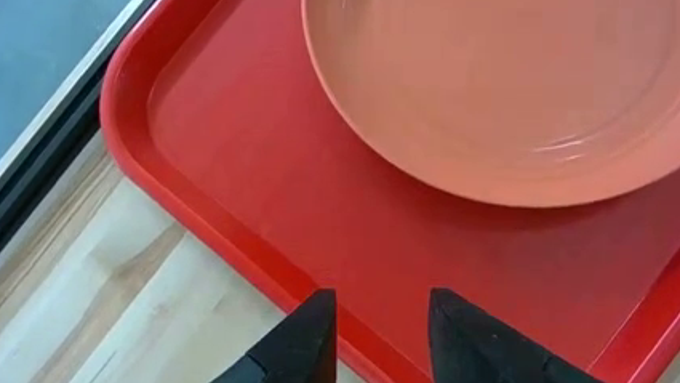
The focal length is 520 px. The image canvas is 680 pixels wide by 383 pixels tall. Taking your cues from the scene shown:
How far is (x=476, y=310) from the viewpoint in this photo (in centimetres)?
9.3

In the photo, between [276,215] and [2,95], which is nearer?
[276,215]

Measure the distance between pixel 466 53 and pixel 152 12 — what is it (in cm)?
19.8

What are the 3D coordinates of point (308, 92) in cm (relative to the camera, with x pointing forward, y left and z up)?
(33.1, 2.0, 6.2)

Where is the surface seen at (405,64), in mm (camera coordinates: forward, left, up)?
(318, -40, 76)

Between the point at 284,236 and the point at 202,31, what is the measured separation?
150 millimetres

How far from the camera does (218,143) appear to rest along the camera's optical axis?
332 mm

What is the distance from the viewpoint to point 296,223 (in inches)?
12.29

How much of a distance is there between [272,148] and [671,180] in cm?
23.1

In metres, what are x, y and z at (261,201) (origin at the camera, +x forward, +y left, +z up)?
(0.319, 0.048, -0.006)

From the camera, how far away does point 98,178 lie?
340mm

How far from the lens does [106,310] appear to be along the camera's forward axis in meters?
0.319

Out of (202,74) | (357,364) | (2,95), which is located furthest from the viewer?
(2,95)

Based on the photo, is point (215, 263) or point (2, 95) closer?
point (215, 263)

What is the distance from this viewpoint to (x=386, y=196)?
12.15 inches

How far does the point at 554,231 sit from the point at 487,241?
0.123ft

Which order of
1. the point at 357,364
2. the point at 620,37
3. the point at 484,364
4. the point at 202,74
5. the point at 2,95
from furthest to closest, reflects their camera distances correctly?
the point at 2,95 > the point at 202,74 > the point at 620,37 > the point at 357,364 > the point at 484,364

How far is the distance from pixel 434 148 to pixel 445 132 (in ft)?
0.050

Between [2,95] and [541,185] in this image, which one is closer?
[541,185]

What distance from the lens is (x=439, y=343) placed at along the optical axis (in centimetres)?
9.6

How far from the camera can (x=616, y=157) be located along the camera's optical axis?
275mm

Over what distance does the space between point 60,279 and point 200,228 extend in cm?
10.9

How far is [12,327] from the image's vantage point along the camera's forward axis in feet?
1.069
